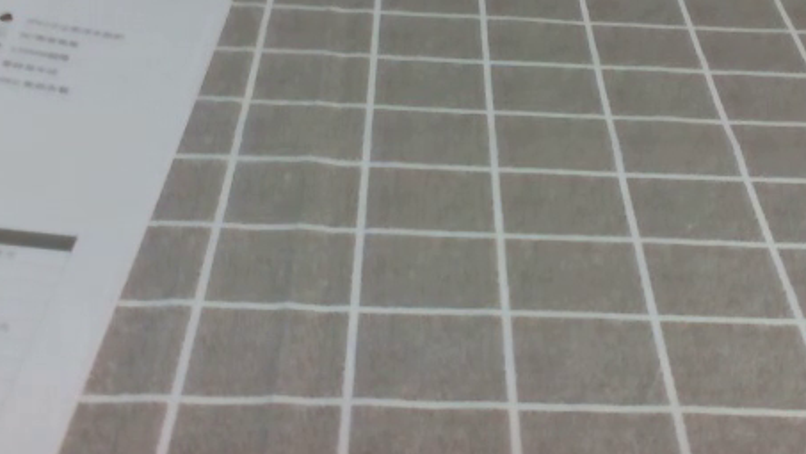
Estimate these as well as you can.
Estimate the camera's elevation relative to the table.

About 24.8 cm

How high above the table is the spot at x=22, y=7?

About 0.0 cm

